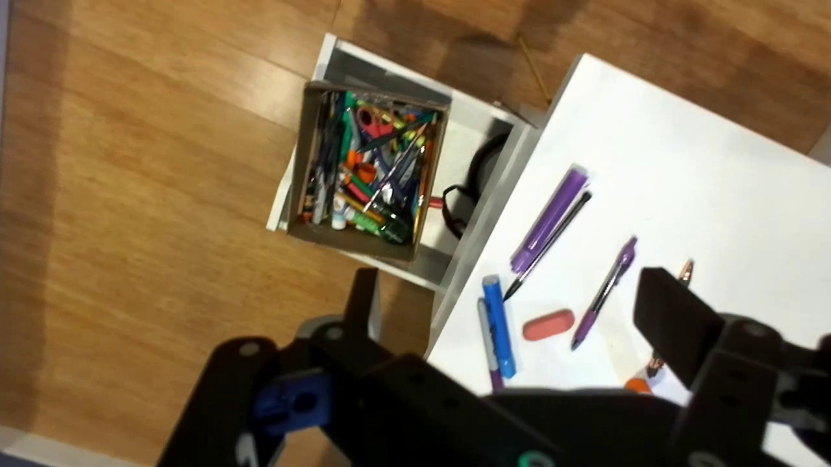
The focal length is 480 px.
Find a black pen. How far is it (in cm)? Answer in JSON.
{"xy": [569, 216], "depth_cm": 48.9}
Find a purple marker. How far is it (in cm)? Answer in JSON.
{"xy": [575, 179], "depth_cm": 46.5}
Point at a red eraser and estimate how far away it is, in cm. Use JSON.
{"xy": [555, 323], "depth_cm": 52.1}
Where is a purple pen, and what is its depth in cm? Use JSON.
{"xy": [624, 258], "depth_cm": 49.9}
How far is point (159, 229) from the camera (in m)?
1.34
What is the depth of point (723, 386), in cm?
8.9
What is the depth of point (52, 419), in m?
1.58
